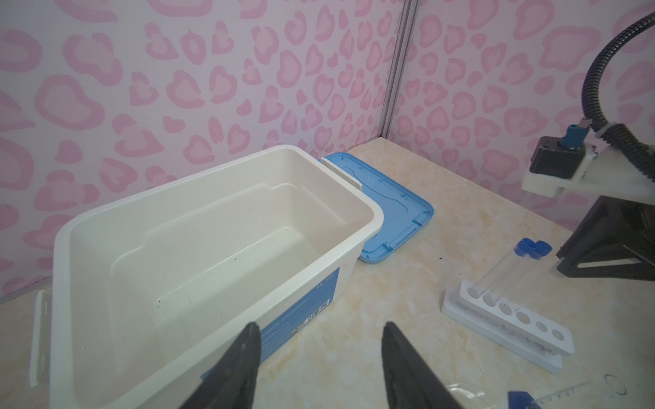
1. With the camera held level facing south, which way from centre lies the test tube at (526, 246), west or east?
west
2. On which side should I place a label so it sits over the white bin at (196, 257), left or right?
left
